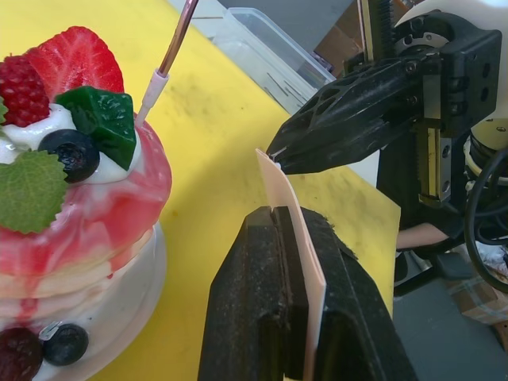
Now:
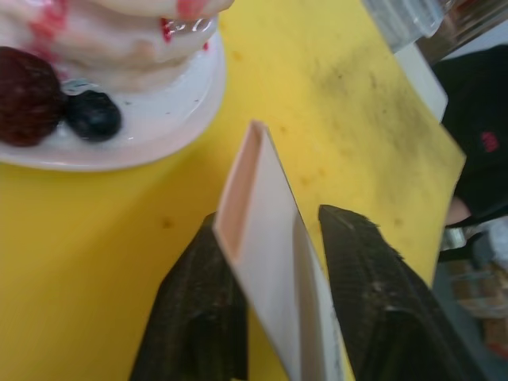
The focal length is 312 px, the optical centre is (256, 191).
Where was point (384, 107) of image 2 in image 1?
[314, 198]
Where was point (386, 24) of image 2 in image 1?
hidden
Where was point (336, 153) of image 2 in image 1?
hidden
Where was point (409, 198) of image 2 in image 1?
hidden
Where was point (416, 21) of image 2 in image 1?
hidden
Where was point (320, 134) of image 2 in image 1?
hidden
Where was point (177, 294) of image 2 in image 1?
on the gripper
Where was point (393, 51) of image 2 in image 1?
hidden
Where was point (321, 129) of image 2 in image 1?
hidden
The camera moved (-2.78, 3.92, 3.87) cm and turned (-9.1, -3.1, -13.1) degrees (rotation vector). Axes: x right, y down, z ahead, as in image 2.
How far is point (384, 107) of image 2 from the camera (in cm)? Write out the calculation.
In image 1: (314, 198)
Lens distortion: small
Corrected for the turn = (314, 198) rotated by (9.1, 3.1, 13.1) degrees = (334, 164)
Disparity in y = 164 - 107 = 57 px
Pixels from centre = 164 - 191 = -27 px
Depth = (focal length * move down - pixels from centre * move ahead) / disparity = (312 * 3.92 - (-27) * 3.87) / 57 = (1223.04 - (-104.49)) / 57 = 1327.53 / 57 = 23.3 cm
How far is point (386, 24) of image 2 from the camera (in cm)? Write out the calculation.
In image 1: hidden, so can't triangulate
Depth: about 30.8 cm
